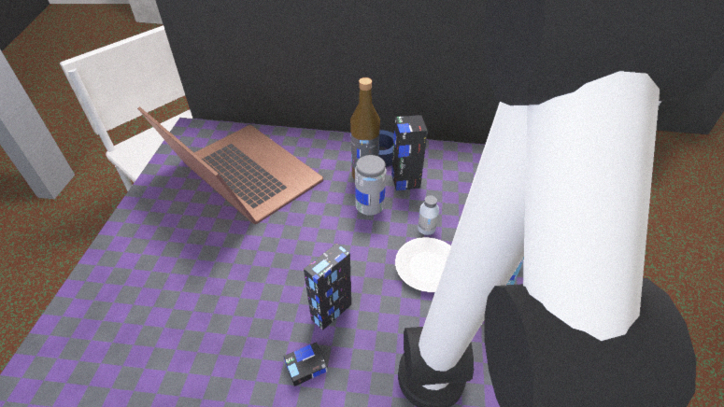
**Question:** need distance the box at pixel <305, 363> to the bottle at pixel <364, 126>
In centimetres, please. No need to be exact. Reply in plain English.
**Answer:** Straight-line distance, the box at pixel <305, 363> to the bottle at pixel <364, 126>: 57 cm.

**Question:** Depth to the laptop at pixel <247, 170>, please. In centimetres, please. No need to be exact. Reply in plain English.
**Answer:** The z-distance from the camera to the laptop at pixel <247, 170> is 132 cm.

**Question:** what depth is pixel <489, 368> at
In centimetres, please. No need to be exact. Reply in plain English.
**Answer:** The distance between the lens and pixel <489, 368> is 37 cm.

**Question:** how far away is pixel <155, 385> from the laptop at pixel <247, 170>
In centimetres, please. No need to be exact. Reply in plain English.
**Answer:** A straight line from the laptop at pixel <247, 170> to pixel <155, 385> would be 60 cm long.

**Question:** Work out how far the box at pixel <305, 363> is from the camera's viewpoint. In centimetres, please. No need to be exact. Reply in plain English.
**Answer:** Measured from the camera, the box at pixel <305, 363> is 92 cm away.

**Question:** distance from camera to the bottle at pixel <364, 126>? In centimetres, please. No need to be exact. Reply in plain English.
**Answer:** From the lens, the bottle at pixel <364, 126> is about 117 cm away.

